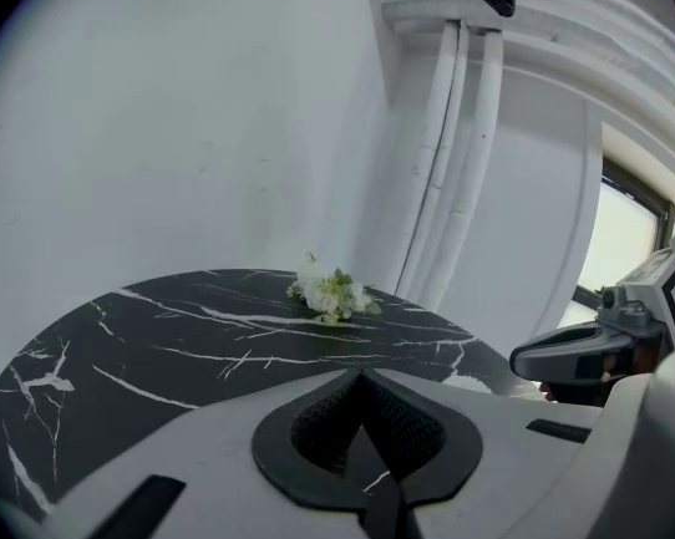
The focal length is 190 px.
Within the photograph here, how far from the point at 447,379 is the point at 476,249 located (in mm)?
694

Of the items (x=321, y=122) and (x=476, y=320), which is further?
(x=476, y=320)

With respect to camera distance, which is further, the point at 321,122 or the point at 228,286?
the point at 321,122

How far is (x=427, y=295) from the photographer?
0.652 metres

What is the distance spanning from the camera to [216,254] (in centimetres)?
42.3

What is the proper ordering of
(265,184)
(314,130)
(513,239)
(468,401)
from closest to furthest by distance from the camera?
1. (468,401)
2. (265,184)
3. (314,130)
4. (513,239)

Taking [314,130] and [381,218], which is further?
[381,218]

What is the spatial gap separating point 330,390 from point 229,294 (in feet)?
1.084

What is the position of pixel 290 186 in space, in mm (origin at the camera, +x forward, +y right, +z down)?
(540, -142, -251)

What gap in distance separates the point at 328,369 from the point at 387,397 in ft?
0.531

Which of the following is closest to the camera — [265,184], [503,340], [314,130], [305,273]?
[305,273]

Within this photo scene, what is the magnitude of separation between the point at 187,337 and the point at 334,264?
70.4 centimetres

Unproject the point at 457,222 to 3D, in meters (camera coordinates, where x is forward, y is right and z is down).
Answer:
(0.567, 0.411, -0.169)

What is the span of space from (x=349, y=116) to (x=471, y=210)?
572mm

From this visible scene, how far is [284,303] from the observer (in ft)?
1.162

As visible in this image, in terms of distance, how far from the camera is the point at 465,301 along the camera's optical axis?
747 millimetres

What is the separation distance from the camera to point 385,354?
0.264 metres

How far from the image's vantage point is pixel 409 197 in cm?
64.6

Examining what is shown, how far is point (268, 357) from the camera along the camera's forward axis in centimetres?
21.7

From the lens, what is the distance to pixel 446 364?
25.5 cm

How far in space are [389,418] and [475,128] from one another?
838mm

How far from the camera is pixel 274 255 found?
0.577m

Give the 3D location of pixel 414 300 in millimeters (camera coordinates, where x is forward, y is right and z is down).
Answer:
(701, 303, 123)
